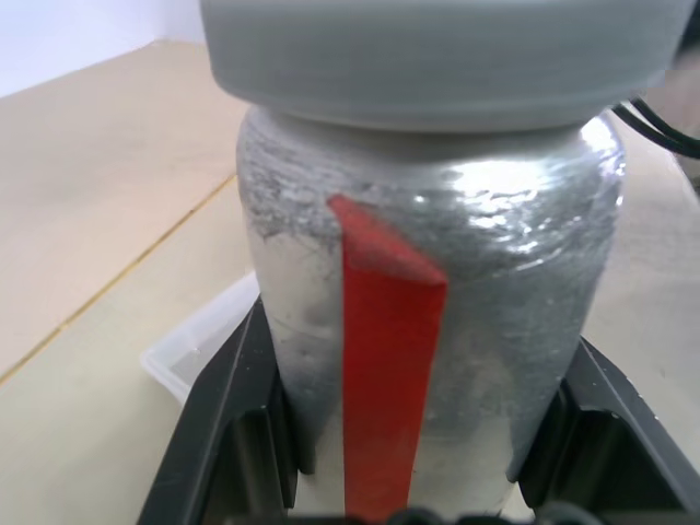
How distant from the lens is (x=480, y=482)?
0.217ft

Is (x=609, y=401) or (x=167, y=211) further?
(x=167, y=211)

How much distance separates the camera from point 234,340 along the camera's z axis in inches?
2.78

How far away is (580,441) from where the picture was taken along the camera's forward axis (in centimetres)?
6.2

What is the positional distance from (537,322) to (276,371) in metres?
0.037

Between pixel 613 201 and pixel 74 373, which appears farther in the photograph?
pixel 74 373

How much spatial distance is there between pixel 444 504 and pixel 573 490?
0.064 ft

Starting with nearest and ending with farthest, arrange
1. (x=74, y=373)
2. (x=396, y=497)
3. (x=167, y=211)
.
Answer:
(x=396, y=497)
(x=74, y=373)
(x=167, y=211)

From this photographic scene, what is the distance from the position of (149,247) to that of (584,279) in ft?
0.917

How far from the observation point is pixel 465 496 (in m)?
0.067

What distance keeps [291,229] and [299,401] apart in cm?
2.5

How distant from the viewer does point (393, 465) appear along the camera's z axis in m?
0.062

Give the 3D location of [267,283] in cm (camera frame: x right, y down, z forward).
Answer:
(-1.1, 0.3, 5.8)

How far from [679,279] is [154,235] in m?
0.320

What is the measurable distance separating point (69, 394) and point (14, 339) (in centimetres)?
5.8

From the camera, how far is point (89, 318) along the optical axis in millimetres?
236

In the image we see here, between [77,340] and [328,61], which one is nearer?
[328,61]

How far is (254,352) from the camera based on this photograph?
0.223ft

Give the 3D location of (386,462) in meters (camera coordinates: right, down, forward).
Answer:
(0.005, 0.028, 0.062)

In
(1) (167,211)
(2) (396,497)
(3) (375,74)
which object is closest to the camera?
(3) (375,74)

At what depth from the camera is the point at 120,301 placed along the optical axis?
0.804 feet

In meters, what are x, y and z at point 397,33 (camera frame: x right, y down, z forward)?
(0.005, -0.023, 0.043)

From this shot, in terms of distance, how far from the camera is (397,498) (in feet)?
0.218
